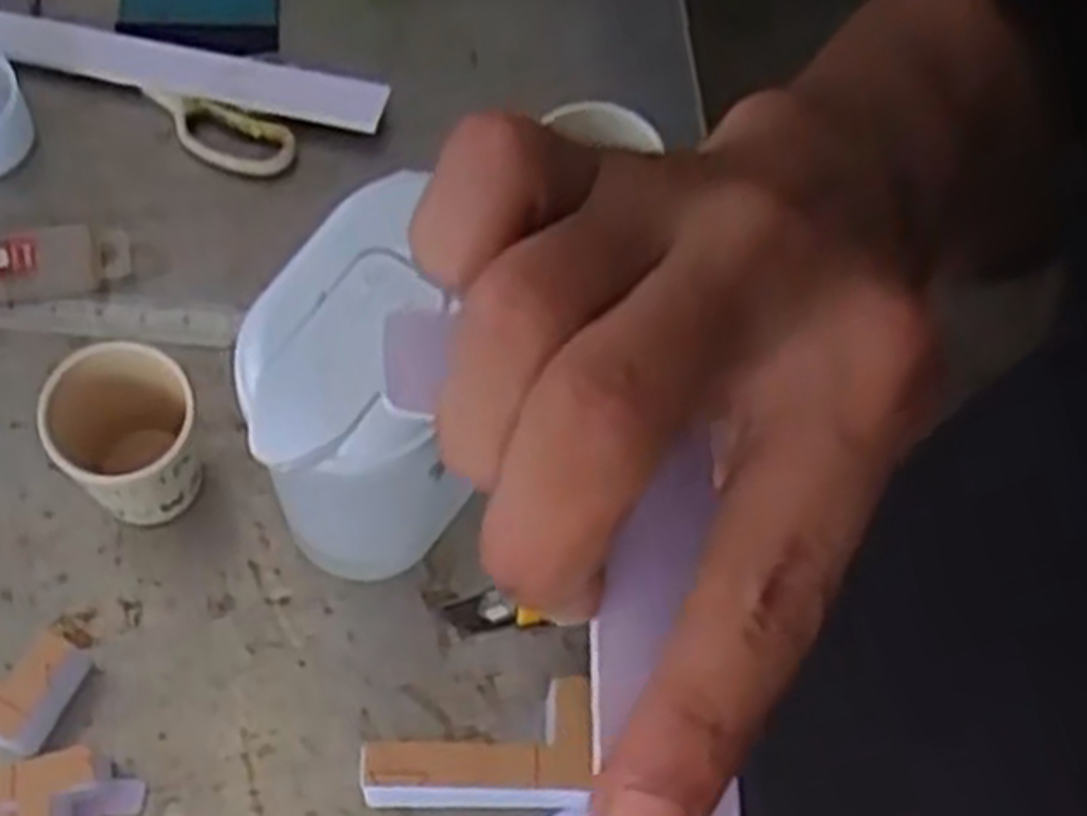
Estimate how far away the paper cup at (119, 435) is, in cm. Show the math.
Edges: (129, 341), (129, 525)
Physical size ~ 9.4 cm
Size in the image = 525 - 341 = 184 px
Focal length ~ 1270 px
Depth = focal length * physical size / size in the image = 1270 * 9.4 / 184 = 64.9 cm
